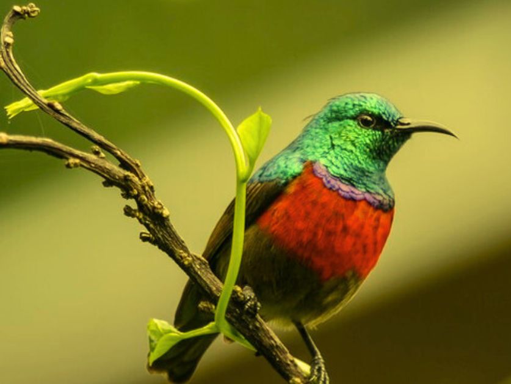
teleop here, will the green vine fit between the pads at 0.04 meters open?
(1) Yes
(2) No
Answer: (2)
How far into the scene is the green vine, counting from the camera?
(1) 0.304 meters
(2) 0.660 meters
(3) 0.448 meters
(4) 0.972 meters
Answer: (3)
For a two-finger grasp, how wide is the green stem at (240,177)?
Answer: 0.004 meters
